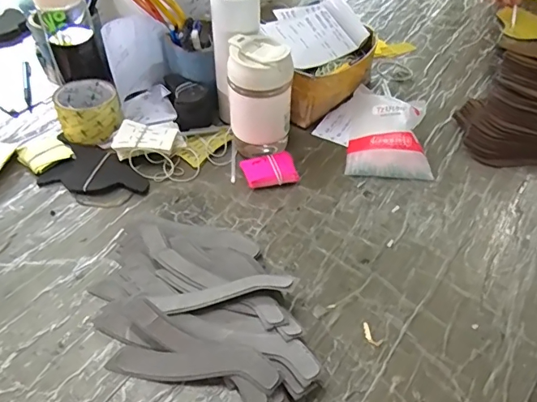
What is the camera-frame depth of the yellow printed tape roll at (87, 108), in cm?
68.4
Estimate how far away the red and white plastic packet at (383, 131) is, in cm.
68.0
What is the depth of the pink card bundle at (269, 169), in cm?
62.9
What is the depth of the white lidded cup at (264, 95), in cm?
62.4
